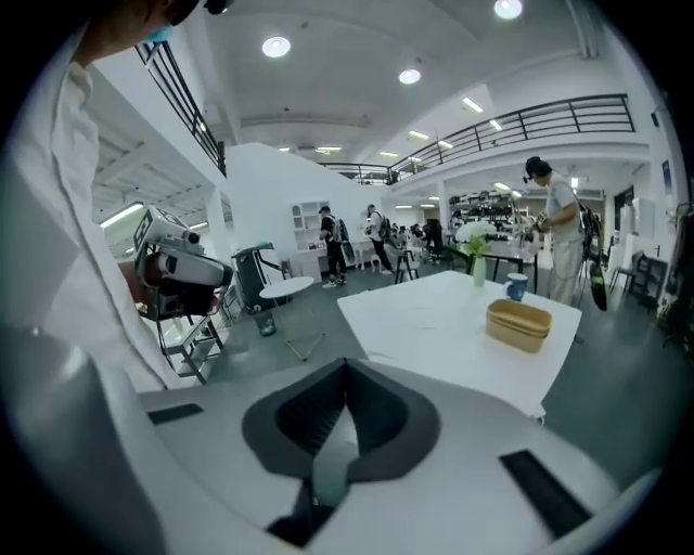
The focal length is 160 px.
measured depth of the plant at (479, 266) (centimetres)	60
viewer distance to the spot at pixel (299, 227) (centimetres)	364
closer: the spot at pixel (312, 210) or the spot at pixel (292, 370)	spot at pixel (292, 370)
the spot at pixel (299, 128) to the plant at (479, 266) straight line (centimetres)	524
